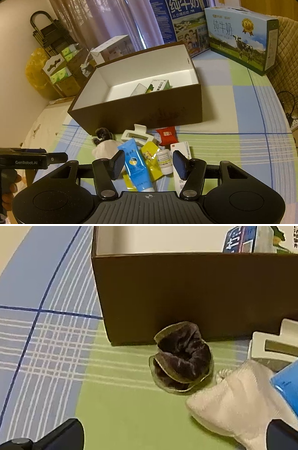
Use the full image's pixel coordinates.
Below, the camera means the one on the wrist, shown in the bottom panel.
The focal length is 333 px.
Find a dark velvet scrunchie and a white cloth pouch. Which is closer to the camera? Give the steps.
Dark velvet scrunchie: at (181, 364), depth ≈ 29.2 cm
White cloth pouch: at (238, 403), depth ≈ 25.1 cm
Comparison: 25.1 < 29.2
Answer: white cloth pouch
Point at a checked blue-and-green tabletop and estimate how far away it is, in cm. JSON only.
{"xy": [28, 346], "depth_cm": 33.0}
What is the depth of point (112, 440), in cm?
28.4
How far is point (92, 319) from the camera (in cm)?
35.4
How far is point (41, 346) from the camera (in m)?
0.332
